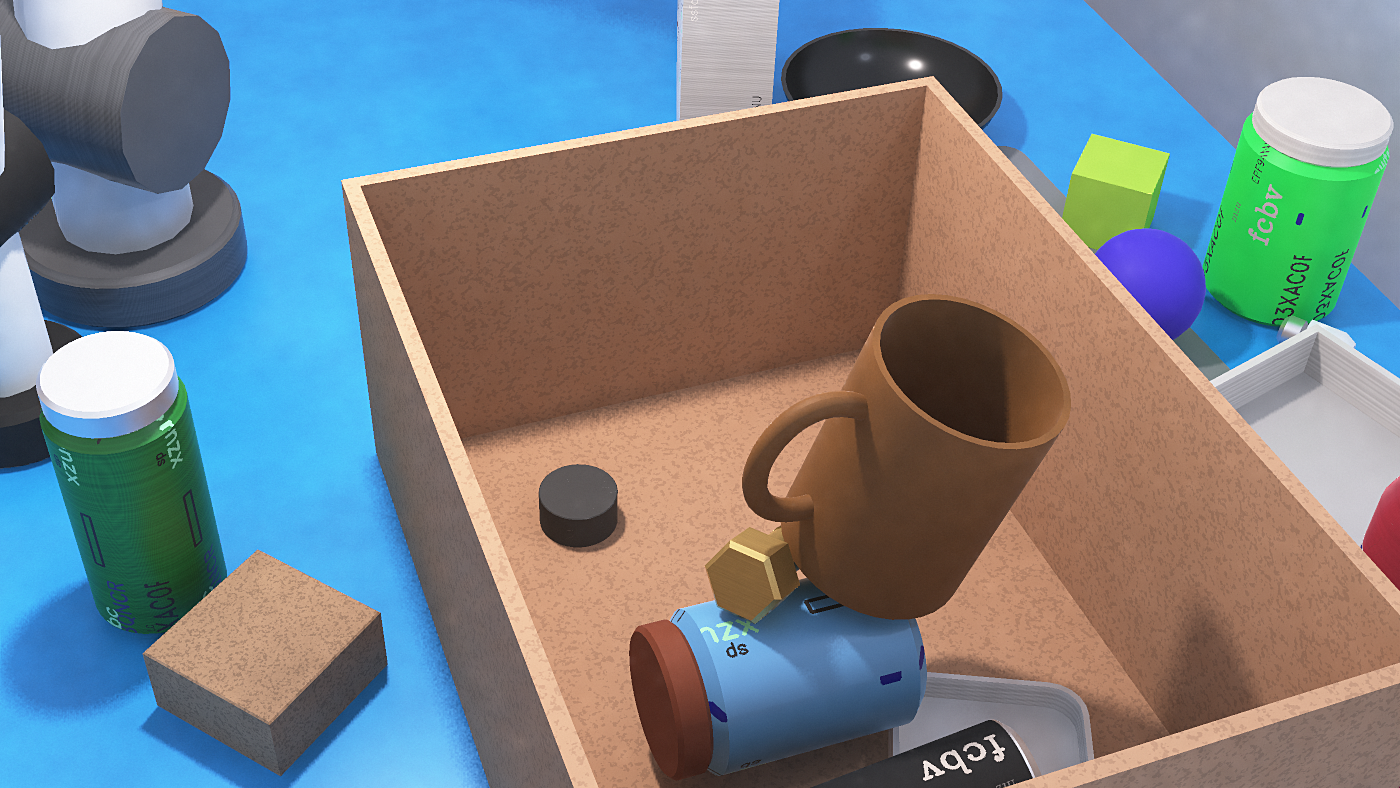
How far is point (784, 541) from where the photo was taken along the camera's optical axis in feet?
2.270

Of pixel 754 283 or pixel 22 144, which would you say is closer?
pixel 22 144

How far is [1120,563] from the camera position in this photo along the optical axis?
0.761m

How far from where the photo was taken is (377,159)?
107.9 cm

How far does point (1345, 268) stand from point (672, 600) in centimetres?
44.7

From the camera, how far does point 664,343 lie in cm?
88.9

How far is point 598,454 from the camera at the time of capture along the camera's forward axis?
87.5 centimetres

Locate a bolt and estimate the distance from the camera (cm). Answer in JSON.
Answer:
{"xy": [753, 574], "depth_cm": 66.8}

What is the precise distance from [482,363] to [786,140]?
0.190m

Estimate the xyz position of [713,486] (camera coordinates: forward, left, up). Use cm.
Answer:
(86.0, -0.7, -4.7)

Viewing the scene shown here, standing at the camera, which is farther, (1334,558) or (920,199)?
(920,199)

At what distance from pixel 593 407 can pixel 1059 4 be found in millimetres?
574

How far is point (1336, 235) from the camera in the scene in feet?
3.059

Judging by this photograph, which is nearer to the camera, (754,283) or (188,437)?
(188,437)

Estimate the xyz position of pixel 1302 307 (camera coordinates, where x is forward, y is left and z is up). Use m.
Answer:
(0.965, -0.346, 0.050)

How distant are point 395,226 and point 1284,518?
1.343ft

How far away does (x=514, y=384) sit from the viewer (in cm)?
86.9

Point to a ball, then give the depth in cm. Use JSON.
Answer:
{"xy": [1158, 275], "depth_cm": 91.5}

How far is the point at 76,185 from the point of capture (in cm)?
90.9
